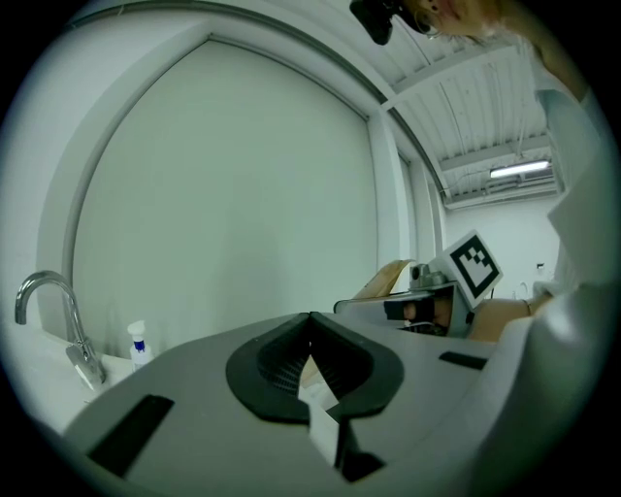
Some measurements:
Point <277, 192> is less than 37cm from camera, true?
No.
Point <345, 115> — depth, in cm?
95.1cm.
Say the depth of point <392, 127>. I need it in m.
1.214m.
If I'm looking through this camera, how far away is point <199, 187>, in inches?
16.1in.
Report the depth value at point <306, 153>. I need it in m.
0.680m.
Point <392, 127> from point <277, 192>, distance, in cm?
163.2cm.
